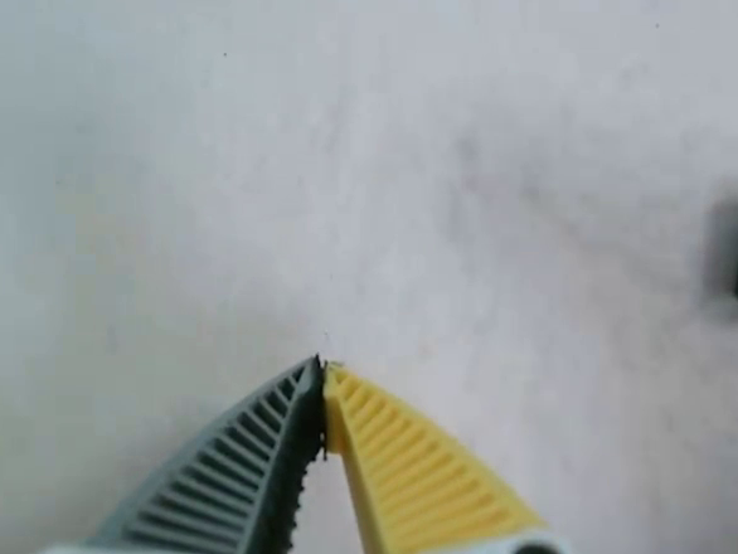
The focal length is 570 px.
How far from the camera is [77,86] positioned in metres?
0.19

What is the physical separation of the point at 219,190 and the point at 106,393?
0.07 meters

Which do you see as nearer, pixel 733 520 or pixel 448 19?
pixel 733 520

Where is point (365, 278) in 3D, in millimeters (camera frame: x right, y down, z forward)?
(-1, 1, 165)

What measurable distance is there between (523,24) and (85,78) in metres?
0.15

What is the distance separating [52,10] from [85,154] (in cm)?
6.2

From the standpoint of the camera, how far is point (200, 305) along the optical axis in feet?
0.54

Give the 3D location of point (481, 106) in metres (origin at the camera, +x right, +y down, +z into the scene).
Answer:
(0.036, -0.054, 0.180)

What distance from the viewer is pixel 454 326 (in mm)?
160

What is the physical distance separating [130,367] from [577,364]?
12.4 cm

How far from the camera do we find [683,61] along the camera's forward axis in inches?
7.24

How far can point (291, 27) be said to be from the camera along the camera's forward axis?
0.19 metres

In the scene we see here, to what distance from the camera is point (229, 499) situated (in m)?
0.09

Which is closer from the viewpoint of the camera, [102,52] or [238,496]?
[238,496]

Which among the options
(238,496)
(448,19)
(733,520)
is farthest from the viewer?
(448,19)

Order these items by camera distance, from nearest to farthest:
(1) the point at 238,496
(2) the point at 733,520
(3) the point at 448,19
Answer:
(1) the point at 238,496
(2) the point at 733,520
(3) the point at 448,19

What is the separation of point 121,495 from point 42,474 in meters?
0.02

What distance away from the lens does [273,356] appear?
0.16m

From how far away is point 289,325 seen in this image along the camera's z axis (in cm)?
16.2

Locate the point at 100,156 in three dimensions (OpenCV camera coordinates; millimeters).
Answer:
(-86, -38, 181)

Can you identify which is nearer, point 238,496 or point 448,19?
point 238,496

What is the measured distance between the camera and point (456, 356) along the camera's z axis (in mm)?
157
